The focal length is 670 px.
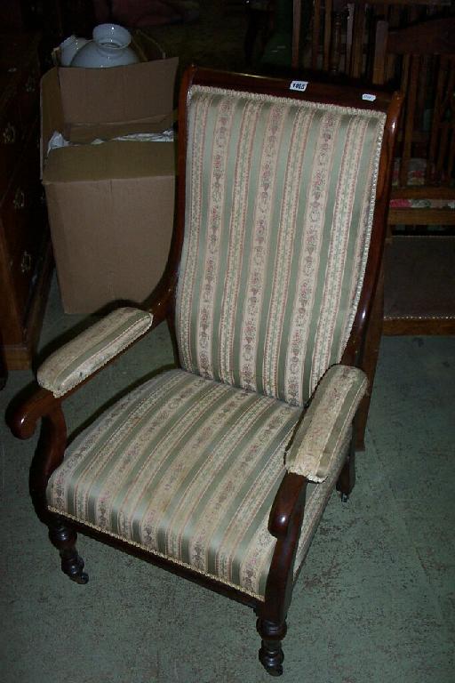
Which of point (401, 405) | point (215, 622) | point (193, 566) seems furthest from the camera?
point (401, 405)

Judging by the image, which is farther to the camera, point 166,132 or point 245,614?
point 166,132

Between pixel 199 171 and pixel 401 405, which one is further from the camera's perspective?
pixel 401 405

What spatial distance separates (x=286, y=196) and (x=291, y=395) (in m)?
0.47

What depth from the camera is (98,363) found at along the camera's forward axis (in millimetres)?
1482

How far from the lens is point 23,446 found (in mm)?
2193

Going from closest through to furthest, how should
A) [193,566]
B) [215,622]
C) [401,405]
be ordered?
[193,566]
[215,622]
[401,405]

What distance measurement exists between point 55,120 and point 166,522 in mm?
1933

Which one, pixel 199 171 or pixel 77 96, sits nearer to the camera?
pixel 199 171

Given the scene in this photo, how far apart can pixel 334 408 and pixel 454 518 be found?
0.82m

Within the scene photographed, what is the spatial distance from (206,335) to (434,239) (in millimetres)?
915

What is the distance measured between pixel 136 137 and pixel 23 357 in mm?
960

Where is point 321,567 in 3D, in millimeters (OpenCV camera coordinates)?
(251, 604, 1802)

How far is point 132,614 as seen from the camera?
1.71 metres

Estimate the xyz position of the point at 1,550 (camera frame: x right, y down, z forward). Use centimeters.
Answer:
(-63, 58, 188)

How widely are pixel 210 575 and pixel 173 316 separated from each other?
0.65m

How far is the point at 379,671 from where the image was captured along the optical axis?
1572 mm

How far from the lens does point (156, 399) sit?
5.33ft

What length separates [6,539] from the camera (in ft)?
6.25

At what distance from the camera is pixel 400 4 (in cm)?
247

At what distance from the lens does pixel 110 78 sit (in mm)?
2578

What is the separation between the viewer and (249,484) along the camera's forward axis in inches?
55.4

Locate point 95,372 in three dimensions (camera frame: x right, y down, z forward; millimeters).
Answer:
(-293, 68, 1498)
